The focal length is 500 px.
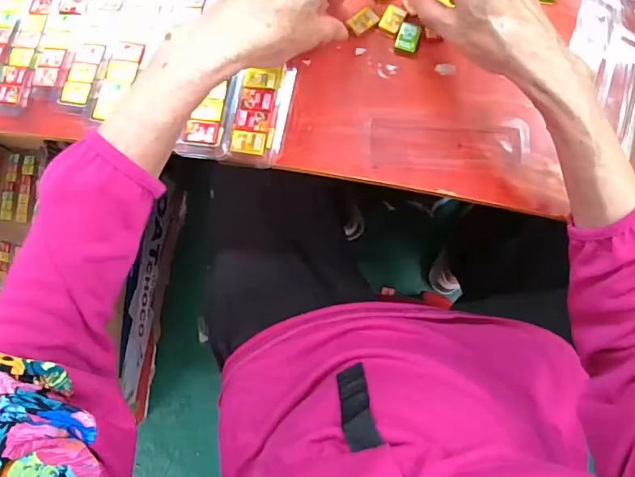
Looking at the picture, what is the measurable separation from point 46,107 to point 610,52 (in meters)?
0.499

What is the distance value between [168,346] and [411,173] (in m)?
0.772

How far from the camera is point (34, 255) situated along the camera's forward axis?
0.797 ft

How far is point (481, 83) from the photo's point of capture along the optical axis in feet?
1.260

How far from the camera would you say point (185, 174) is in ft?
3.197

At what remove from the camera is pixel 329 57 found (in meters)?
0.378

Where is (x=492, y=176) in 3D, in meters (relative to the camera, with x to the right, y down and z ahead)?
(0.140, -0.051, 0.381)

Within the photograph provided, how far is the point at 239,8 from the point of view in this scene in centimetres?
26.5

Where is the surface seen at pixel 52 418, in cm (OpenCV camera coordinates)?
(-14.6, 9.2, 22.7)

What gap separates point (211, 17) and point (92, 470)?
251 millimetres

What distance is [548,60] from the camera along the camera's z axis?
264 mm

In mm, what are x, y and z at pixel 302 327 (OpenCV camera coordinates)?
(-15, 83, 465)

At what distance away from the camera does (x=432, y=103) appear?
0.384 m

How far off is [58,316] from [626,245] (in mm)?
348

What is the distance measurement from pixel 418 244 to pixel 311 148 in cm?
70.9

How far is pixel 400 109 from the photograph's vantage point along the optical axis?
1.257 feet

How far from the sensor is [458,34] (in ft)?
0.977
